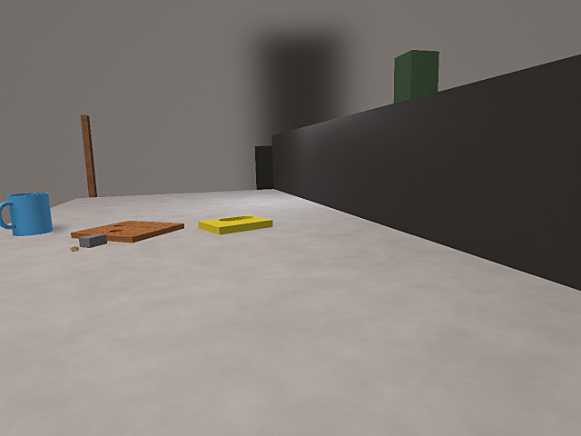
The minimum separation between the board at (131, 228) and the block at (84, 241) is 0.8 in.
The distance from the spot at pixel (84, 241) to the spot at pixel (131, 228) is 5.6 in.
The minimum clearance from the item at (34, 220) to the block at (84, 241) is 8.7 in.
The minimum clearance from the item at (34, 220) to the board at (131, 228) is 4.6 in.
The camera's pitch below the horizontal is 9 degrees.
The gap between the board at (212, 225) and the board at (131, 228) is 1.4 in.
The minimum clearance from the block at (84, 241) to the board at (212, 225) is 8.4 in.
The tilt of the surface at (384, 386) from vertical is 90 degrees.
